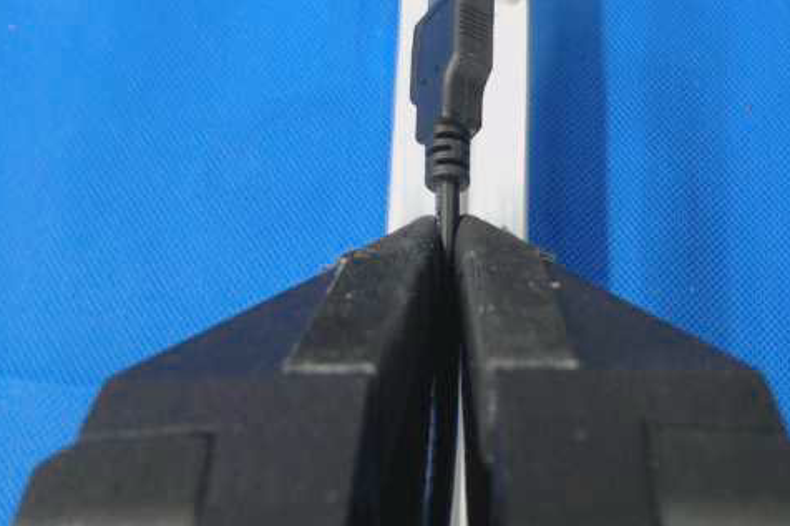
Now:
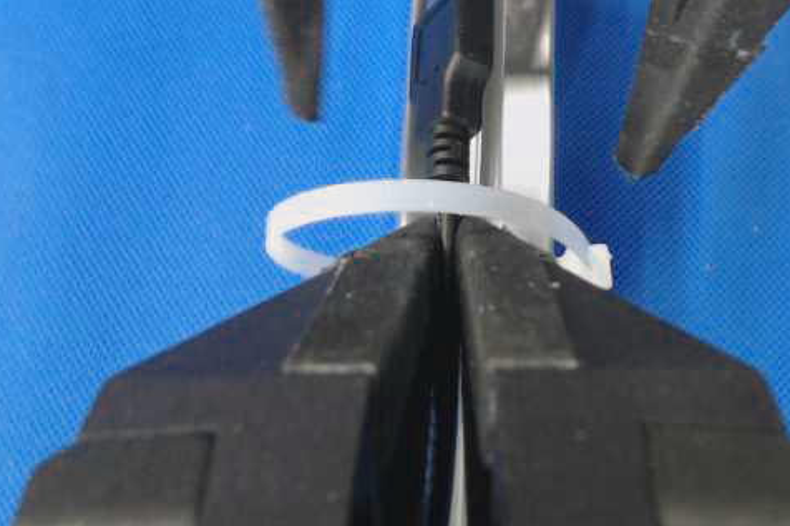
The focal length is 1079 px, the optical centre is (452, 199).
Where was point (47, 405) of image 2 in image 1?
[125, 80]
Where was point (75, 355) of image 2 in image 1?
[146, 45]
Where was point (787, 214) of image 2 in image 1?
out of view
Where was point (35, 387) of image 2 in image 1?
[115, 67]
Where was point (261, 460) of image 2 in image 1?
on the gripper
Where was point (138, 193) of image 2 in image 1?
out of view
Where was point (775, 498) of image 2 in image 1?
on the gripper
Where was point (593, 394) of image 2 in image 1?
on the gripper
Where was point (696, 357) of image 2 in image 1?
on the gripper
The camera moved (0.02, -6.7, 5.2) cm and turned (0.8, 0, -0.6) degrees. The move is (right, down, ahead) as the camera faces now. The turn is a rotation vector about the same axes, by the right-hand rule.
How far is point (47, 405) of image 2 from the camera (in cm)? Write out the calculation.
Same point in image 1: (125, 80)
Lens distortion: small
Without the rotation = (125, 80) rotated by (-0.8, 0, 0.6) degrees = (127, 92)
Parallax in y = 92 - 405 = -313 px
Pixels from centre = 92 - 199 = -107 px
Depth = (focal length × move down - pixels from centre × move ahead) / parallax = (1079 × (-6.7) - (-107) × 5.2) / (-313) = (-7229.3 - (-556.4)) / (-313) = -6672.9 / (-313) = 21.3 cm
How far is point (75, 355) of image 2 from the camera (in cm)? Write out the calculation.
Same point in image 1: (146, 45)
Lens distortion: small
Without the rotation = (146, 45) rotated by (-0.8, 0, 0.6) degrees = (148, 57)
Parallax in y = 57 - 355 = -298 px
Pixels from centre = 57 - 199 = -142 px
Depth = (focal length × move down - pixels from centre × move ahead) / parallax = (1079 × (-6.7) - (-142) × 5.2) / (-298) = (-7229.3 - (-738.4)) / (-298) = -6490.9 / (-298) = 21.8 cm
